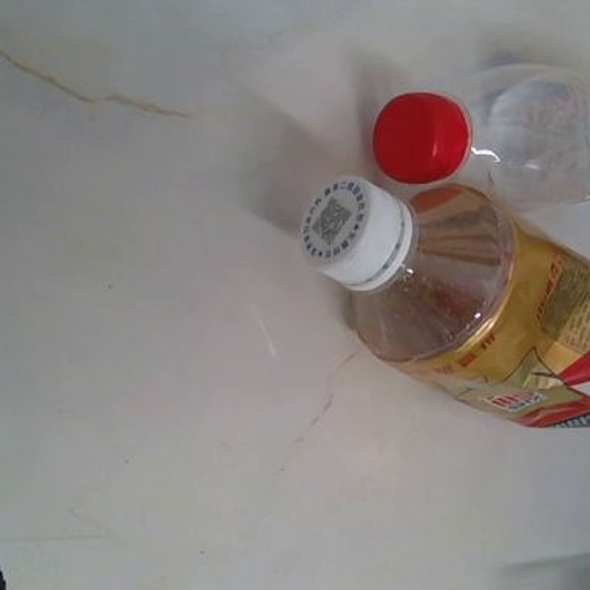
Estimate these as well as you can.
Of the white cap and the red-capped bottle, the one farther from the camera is the red-capped bottle.
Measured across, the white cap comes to 3.2 cm.
